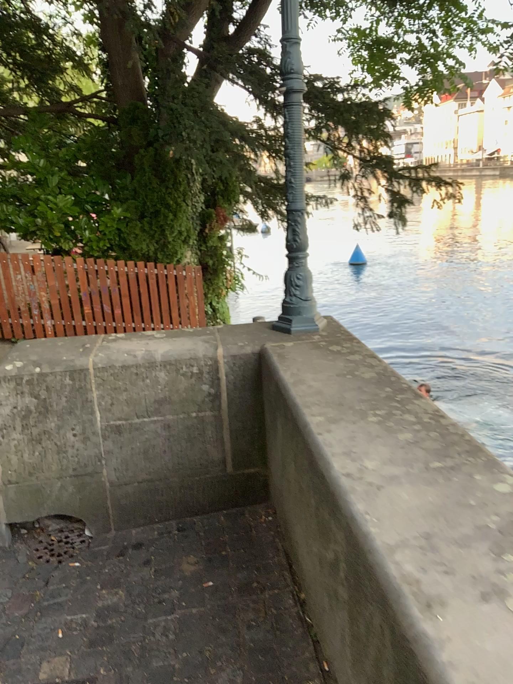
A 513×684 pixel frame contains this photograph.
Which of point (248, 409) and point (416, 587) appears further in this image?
point (248, 409)

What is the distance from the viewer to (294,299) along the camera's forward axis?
266 centimetres

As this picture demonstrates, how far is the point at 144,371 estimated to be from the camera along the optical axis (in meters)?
2.48

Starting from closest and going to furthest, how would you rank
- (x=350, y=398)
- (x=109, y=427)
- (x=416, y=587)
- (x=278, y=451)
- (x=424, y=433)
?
(x=416, y=587) → (x=424, y=433) → (x=350, y=398) → (x=278, y=451) → (x=109, y=427)

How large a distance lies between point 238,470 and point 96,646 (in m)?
0.97

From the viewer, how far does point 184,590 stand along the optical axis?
217 cm

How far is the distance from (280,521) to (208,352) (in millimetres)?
771

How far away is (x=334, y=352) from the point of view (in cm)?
231

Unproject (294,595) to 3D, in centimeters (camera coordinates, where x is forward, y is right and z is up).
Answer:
(208, 13, -93)

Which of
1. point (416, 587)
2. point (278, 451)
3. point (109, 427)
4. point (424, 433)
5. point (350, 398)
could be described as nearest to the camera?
point (416, 587)

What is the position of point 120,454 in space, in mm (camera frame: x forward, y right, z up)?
(2559, -616, -512)

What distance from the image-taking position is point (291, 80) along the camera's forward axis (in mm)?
2504

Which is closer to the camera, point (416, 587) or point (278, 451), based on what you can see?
point (416, 587)

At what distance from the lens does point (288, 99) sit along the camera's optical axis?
249 cm

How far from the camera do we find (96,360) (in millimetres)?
2453

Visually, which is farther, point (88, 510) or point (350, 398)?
point (88, 510)

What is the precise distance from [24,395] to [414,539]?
1.84 metres

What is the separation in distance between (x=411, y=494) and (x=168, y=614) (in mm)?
1182

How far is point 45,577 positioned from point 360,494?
5.33 feet

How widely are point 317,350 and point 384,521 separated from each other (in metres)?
1.20

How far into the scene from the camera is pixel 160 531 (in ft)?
8.44

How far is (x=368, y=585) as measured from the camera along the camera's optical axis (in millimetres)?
1124

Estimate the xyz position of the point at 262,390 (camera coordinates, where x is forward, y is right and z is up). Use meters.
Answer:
(2.49, 0.02, -0.22)
